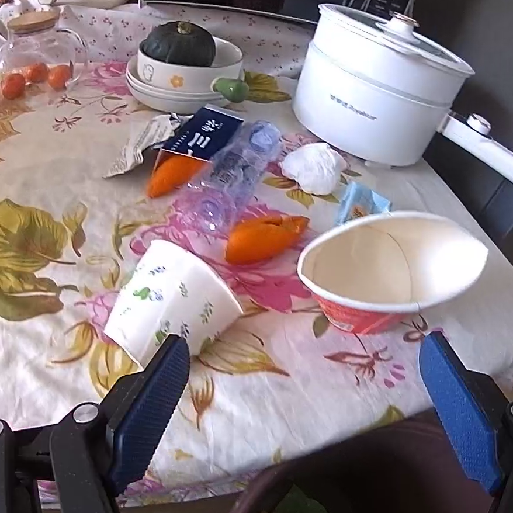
**Question:** In image coordinates where x increases rightward, what sign, negative or positive, does the horizontal displacement from the white leaf-print paper cup to the white tissue have?
**Answer:** positive

**Question:** Using a depth slice that isolates whichever of the white tissue and the white leaf-print paper cup is nearer, would the slice exclude the white leaf-print paper cup?
**Answer:** no

**Question:** Would the white leaf-print paper cup mostly fit inside a crop of the image's right half?
**Answer:** no

**Question:** Sorting objects by depth in ascending order, with depth measured from the camera, which comes first, the white tissue or the white leaf-print paper cup?
**Answer:** the white leaf-print paper cup

**Question:** If the photo is cropped starting at the lower edge, would the white leaf-print paper cup be removed before the white tissue?
**Answer:** yes

